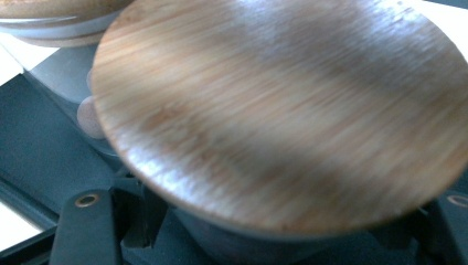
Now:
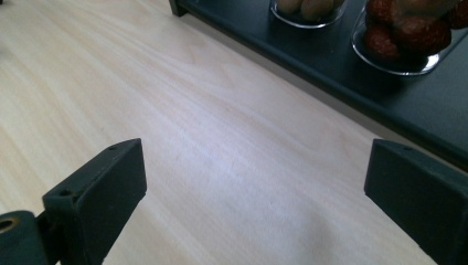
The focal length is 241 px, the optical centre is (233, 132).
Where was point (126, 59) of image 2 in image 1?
out of view
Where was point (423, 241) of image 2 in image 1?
on the gripper
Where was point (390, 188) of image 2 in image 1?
on the gripper
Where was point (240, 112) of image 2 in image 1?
out of view
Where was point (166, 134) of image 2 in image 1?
out of view
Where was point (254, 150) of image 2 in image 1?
out of view
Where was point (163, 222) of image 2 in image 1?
out of view
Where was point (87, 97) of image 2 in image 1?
out of view
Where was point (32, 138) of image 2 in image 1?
out of view
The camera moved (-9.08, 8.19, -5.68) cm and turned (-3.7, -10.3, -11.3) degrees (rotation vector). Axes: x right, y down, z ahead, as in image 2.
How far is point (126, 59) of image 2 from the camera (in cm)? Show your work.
In image 1: out of view, so can't triangulate
Estimated depth ≈ 19.8 cm
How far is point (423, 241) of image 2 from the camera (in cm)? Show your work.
In image 1: it moves with the camera, so can't triangulate
Estimated depth ≈ 6.9 cm
